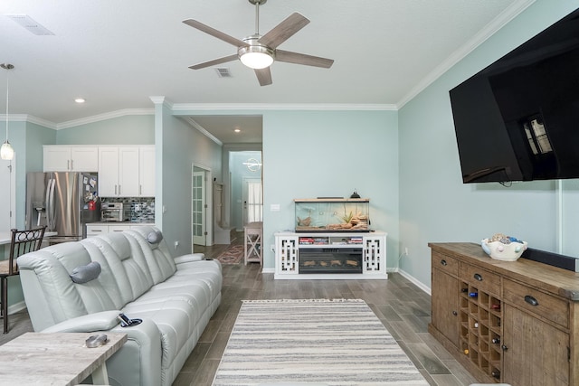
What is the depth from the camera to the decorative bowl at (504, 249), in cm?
202.1
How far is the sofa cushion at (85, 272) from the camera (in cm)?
201.7
